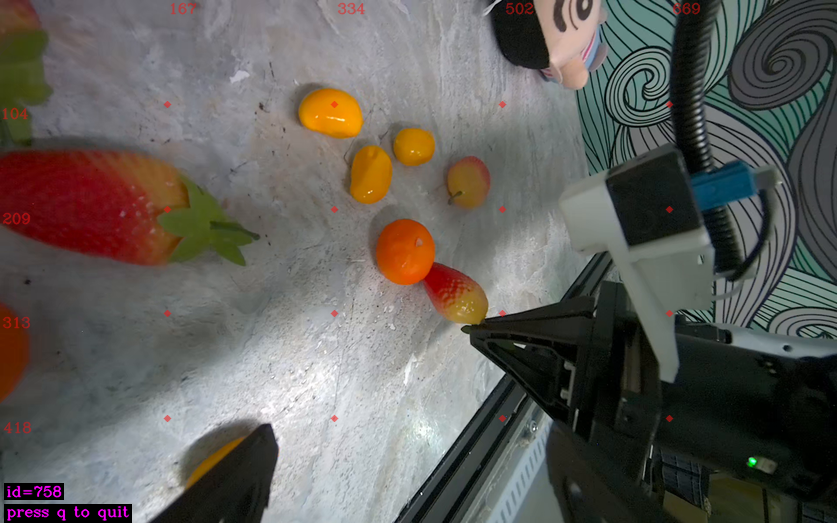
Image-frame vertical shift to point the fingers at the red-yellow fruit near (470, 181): up
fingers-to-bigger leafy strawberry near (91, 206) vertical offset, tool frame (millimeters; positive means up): 60
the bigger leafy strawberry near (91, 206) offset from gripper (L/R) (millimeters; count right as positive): -110
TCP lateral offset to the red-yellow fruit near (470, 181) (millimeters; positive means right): 48
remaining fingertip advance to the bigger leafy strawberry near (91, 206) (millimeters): 36
